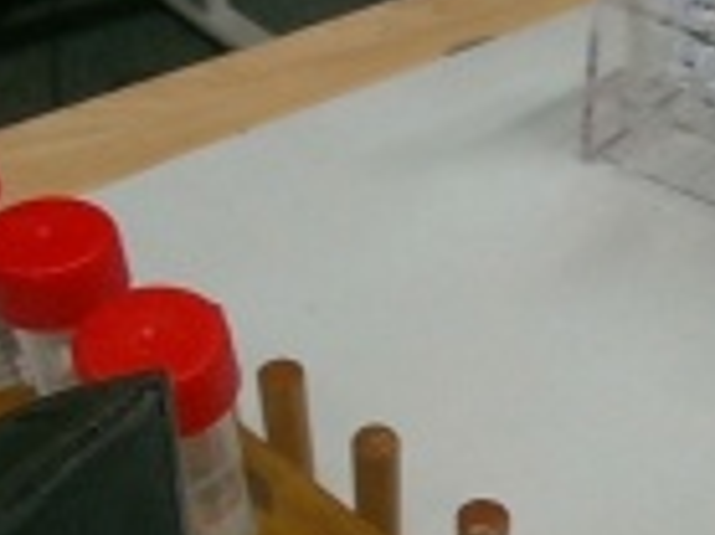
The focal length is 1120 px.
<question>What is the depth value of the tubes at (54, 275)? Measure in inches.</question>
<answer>7.0 in.</answer>
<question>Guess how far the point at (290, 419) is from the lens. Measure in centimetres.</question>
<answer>24.8 cm.</answer>
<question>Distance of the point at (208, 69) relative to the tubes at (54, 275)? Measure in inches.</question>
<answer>15.7 in.</answer>
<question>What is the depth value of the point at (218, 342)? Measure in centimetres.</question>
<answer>16.3 cm.</answer>
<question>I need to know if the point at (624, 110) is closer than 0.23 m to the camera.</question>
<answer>No.</answer>
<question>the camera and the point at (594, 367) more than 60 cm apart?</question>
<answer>No.</answer>
